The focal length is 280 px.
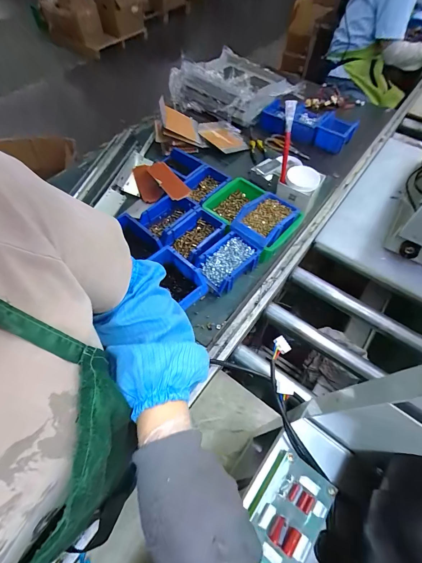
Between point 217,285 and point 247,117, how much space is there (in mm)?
706

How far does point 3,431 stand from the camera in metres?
0.178

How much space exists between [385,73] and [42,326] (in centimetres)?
183.6

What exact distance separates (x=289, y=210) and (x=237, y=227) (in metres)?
0.162

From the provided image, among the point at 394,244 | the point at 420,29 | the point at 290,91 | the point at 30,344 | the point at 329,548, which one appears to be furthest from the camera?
the point at 420,29

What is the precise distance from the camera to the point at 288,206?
787mm

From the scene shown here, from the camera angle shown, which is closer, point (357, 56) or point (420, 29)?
point (357, 56)

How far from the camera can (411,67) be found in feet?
4.189

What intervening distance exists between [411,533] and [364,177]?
1.070 m

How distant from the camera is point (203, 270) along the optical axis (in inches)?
28.19

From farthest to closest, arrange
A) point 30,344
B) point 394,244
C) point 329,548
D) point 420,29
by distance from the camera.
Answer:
point 420,29 > point 394,244 > point 329,548 > point 30,344

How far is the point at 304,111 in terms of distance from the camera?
1.086m

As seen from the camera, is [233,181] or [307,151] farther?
[307,151]

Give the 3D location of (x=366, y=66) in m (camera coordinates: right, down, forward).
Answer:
(0.674, -0.933, 1.225)

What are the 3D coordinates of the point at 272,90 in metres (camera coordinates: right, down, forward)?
(0.250, -0.775, 1.144)

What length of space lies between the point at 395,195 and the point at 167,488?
41.08 inches

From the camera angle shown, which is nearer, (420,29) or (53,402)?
(53,402)

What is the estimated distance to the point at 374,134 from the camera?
1.089 m

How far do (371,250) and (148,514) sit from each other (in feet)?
2.788

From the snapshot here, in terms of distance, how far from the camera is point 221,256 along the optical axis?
2.389 feet

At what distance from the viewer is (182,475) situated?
229 mm

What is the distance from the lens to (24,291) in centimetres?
19.2

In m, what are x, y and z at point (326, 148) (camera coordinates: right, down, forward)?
(0.411, -0.474, 1.006)
